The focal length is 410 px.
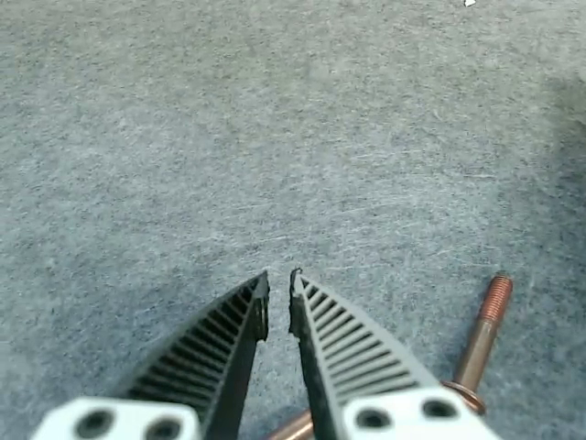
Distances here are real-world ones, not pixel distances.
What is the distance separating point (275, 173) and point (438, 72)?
5.78 inches

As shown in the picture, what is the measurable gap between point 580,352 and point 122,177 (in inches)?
10.24

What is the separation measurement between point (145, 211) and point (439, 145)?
184mm

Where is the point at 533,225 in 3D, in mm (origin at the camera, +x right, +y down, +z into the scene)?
(128, 4, 221)

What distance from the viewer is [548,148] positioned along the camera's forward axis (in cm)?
25.2

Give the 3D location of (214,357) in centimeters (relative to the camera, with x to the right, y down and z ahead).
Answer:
(-1.8, 3.2, 9.5)

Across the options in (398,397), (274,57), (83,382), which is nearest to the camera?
(398,397)

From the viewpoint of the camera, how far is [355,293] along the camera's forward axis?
0.20 meters

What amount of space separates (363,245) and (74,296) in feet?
0.50

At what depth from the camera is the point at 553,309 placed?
195 mm

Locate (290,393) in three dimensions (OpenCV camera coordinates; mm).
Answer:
(-1, 76, 181)

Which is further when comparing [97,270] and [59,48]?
[59,48]

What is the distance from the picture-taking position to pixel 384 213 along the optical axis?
23.2 cm

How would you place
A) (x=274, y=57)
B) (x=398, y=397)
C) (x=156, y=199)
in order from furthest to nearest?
(x=274, y=57)
(x=156, y=199)
(x=398, y=397)

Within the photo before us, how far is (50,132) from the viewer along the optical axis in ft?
0.94

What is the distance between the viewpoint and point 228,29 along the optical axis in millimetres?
347

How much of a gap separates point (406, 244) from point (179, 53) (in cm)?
23.7

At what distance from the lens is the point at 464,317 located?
195 mm

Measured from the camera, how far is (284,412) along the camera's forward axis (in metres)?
0.18

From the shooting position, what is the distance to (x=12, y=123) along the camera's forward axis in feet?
0.96

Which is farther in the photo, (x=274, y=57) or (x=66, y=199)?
(x=274, y=57)

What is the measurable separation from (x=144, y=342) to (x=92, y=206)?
0.10 metres
